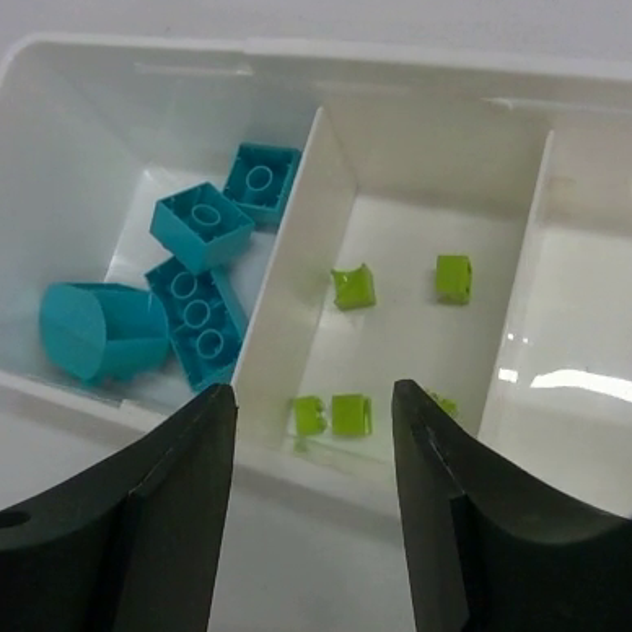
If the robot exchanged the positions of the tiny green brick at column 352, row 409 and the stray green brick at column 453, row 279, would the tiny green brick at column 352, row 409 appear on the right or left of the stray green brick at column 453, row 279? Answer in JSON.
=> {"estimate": "right"}
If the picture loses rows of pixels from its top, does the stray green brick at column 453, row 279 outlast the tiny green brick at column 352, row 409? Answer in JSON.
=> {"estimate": "no"}
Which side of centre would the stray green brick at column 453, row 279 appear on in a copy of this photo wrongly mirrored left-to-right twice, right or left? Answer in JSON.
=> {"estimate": "right"}
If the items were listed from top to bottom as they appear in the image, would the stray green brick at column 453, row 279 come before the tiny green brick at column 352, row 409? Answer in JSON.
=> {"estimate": "yes"}
